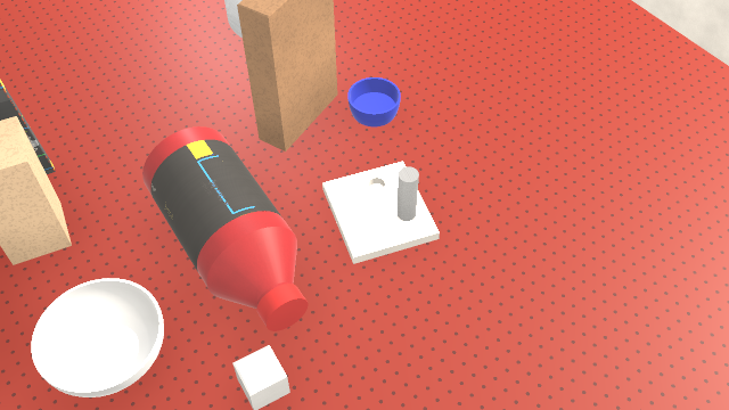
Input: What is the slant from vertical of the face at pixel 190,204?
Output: 56°
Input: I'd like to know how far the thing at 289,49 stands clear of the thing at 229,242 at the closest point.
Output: 0.04m
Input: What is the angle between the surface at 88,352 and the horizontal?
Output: 0°
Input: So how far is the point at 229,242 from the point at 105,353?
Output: 0.12m
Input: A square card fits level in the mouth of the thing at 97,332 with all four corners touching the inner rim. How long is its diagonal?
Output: 0.08m
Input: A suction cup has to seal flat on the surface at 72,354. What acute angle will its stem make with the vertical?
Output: 26°
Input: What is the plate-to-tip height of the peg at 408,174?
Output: 0.04m
